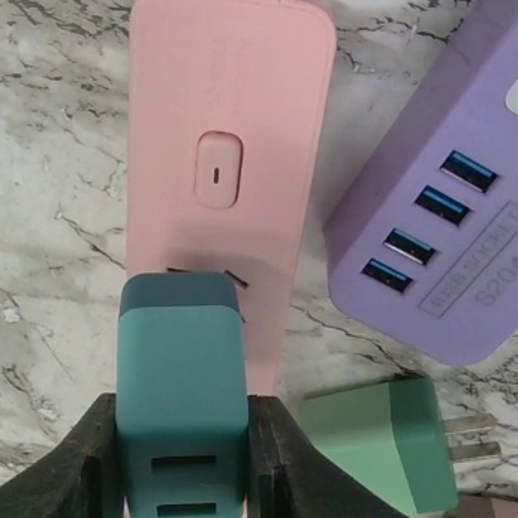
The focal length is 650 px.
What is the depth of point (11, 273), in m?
0.211
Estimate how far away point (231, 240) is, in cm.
16.2
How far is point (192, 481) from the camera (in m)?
0.128
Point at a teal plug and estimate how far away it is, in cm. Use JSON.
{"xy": [178, 348], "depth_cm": 13.2}
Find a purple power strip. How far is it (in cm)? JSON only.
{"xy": [448, 292], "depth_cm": 16.0}
